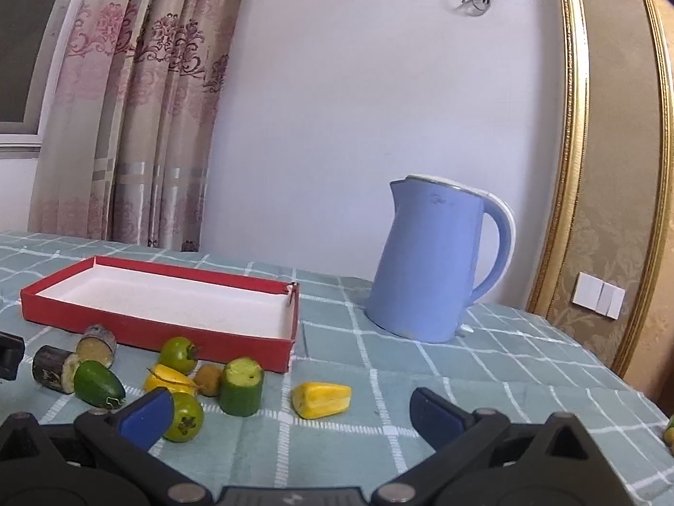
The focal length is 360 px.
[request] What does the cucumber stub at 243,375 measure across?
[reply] around 3.3 cm
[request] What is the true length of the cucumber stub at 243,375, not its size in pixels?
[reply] around 4.7 cm
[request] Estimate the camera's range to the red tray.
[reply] around 45.0 cm
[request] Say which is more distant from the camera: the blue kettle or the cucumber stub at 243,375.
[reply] the blue kettle
